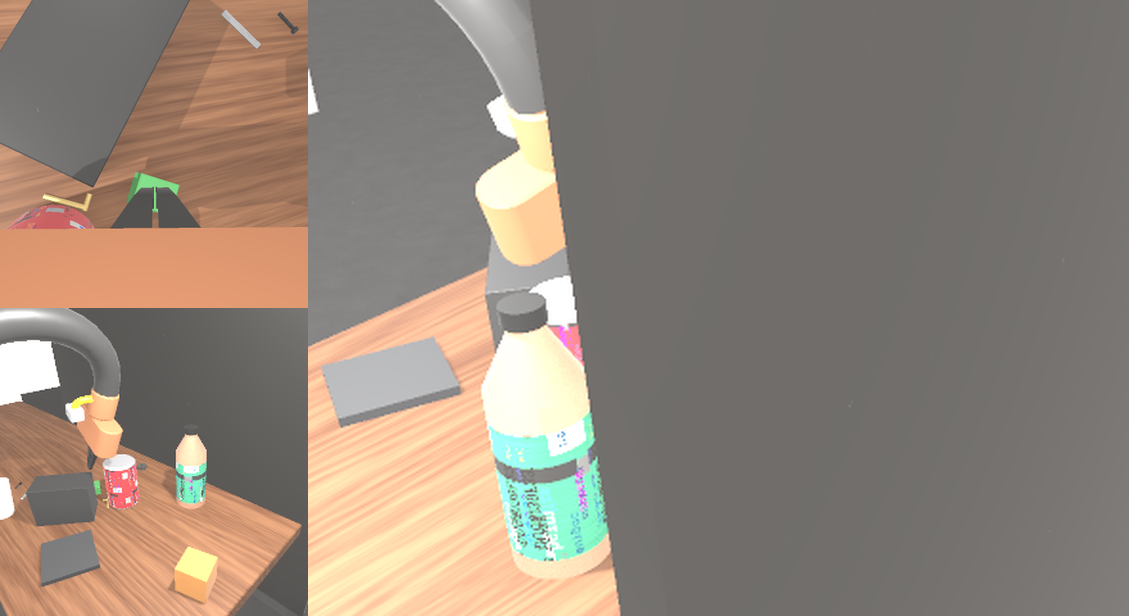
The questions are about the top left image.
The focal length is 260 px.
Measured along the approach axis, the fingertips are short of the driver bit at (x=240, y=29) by 0.138m.
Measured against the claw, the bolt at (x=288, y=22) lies right.
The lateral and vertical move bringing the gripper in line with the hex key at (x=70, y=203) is 0.067m left and 0.031m down.
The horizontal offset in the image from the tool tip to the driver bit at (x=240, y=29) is 0.084m right.
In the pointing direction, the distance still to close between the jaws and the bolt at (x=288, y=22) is 0.158m.
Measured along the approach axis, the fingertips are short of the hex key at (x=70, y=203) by 0.055m.
